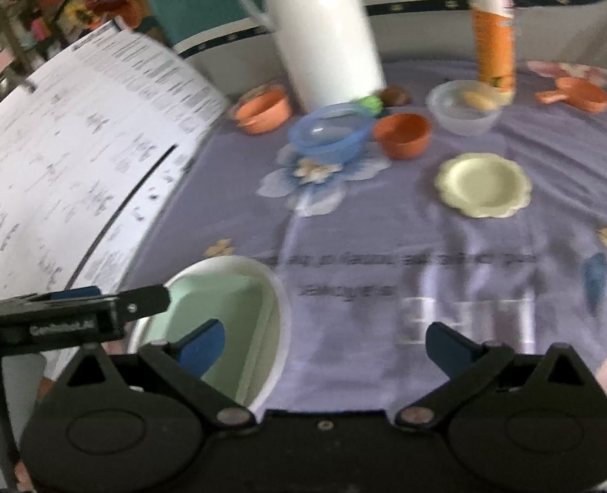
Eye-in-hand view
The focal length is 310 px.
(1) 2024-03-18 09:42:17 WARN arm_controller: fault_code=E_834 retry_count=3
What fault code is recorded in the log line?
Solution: E_834
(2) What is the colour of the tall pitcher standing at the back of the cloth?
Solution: White
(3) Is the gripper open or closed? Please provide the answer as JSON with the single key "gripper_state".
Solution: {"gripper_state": "open"}
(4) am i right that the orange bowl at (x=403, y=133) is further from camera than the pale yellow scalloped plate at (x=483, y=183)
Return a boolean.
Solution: True
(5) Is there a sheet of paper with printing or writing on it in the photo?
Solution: Yes, there is.
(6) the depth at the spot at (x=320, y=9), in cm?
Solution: 33.1 centimeters
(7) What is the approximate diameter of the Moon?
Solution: The Moon is approximately 3,474 kilometres in diameter.
